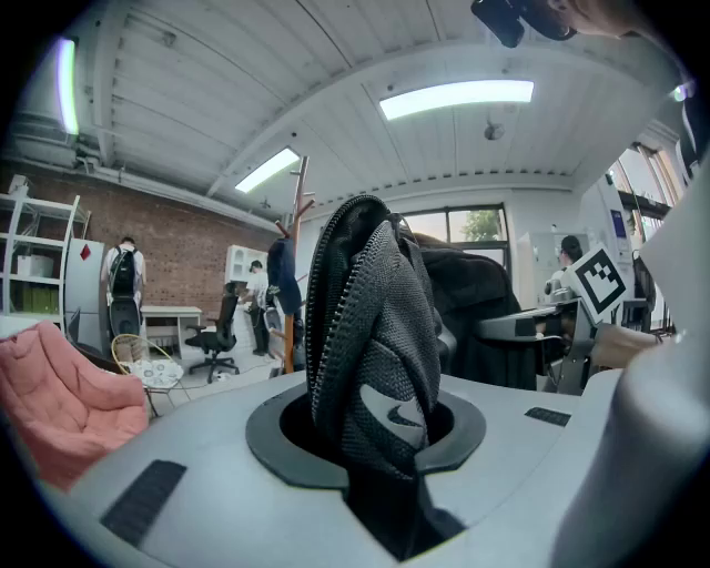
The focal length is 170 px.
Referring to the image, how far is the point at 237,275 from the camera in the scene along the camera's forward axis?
9.312 feet

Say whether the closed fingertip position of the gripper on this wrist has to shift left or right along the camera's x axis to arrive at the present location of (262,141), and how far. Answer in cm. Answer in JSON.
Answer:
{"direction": "left", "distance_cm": 108.7}

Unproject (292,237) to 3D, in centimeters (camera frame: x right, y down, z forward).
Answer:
(-26.2, -17.5, 61.4)

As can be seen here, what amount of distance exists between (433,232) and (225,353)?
13.312 feet

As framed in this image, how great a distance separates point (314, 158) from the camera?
195.7 cm

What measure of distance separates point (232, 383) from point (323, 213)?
3.257m

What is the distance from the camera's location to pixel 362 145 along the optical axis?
1.749 m

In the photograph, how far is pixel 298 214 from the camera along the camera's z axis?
638mm

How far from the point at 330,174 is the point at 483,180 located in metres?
2.327

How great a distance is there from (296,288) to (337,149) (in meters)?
2.132

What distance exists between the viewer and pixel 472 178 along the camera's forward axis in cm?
199.7

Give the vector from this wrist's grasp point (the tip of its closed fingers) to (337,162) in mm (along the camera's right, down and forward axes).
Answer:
(-319, -1761, 1958)

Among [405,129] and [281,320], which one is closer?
[405,129]

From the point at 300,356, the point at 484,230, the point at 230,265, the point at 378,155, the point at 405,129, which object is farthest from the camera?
the point at 230,265

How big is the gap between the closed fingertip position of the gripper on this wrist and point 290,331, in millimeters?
576

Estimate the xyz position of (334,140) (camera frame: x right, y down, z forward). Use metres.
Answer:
(-0.306, -1.728, 1.659)

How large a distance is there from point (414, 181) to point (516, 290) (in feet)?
7.549

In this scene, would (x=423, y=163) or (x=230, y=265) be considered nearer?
(x=423, y=163)

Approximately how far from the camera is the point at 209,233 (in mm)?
2486

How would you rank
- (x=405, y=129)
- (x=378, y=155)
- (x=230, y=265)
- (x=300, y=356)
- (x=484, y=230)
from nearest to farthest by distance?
1. (x=300, y=356)
2. (x=405, y=129)
3. (x=378, y=155)
4. (x=484, y=230)
5. (x=230, y=265)

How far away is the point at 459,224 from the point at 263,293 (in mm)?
3465

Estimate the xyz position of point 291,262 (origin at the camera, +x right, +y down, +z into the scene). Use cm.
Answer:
(-24.0, -7.2, 56.0)

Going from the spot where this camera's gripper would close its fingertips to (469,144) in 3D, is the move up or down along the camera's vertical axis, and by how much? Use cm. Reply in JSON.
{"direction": "up", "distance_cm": 172.7}

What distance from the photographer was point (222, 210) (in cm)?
245.4

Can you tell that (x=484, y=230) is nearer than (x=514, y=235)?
No

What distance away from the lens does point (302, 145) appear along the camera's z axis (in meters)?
1.712

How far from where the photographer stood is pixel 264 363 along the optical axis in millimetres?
2208
